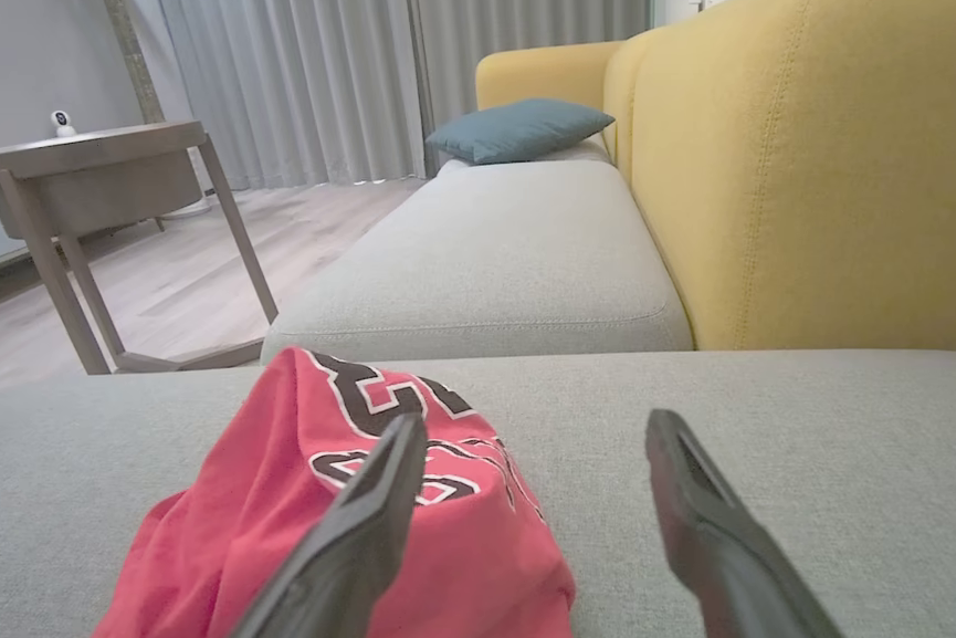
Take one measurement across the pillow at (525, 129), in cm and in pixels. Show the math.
True size ~ 51.1 cm
Opposite edges: (443, 150), (600, 111)
Apparent size = sqrt((600 - 443)**2 + (150 - 111)**2) = 162 px
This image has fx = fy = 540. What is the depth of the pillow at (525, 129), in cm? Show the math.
Distance from the camera = focal length * true size / apparent size = 540 * 51.1 / 162 = 170.3 cm
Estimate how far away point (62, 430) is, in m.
0.439
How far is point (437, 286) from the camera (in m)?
0.713
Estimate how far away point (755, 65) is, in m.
0.505
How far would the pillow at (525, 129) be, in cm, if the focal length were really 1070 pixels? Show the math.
Distance from the camera = focal length * true size / apparent size = 1070 * 51.1 / 162 = 337.5 cm
